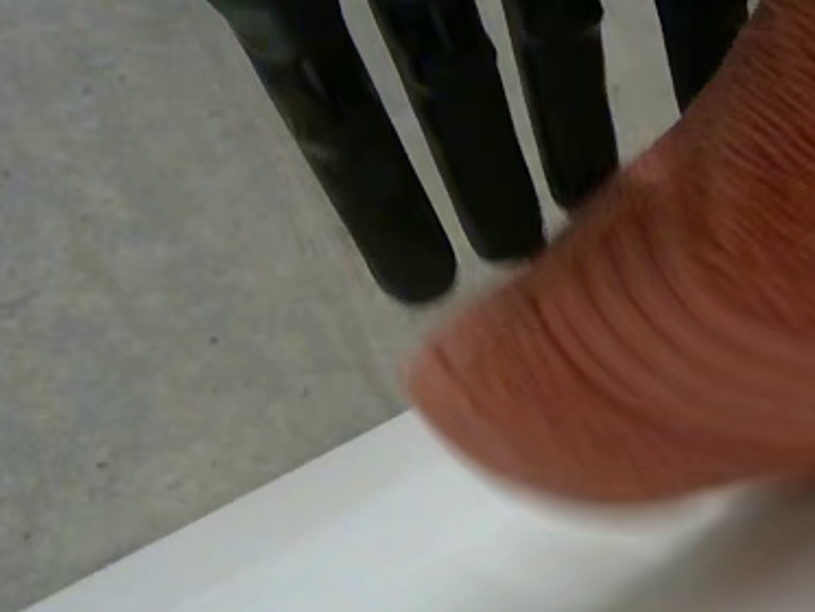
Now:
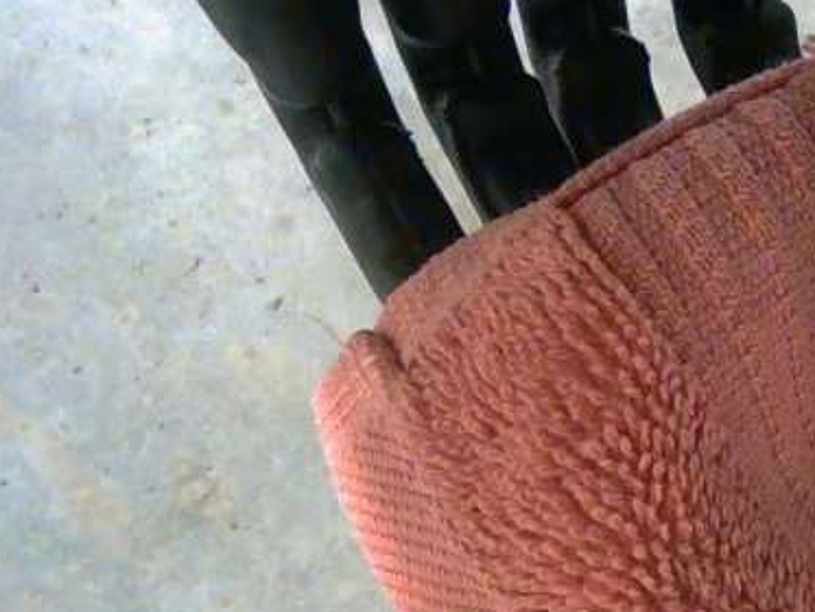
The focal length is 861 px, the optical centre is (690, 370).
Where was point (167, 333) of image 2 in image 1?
out of view
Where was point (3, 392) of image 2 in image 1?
out of view
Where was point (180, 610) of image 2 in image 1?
out of view
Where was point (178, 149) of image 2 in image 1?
out of view
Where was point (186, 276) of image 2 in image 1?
out of view
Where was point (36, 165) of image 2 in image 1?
out of view
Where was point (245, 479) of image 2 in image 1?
out of view
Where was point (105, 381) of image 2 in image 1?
out of view
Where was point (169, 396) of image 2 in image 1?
out of view
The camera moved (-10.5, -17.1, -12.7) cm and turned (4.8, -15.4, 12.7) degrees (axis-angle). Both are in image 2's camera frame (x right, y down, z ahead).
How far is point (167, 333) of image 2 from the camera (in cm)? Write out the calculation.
In image 1: out of view, so can't triangulate
Depth ≈ 59.5 cm
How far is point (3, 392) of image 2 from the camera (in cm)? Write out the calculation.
In image 1: out of view, so can't triangulate
Depth ≈ 56.1 cm
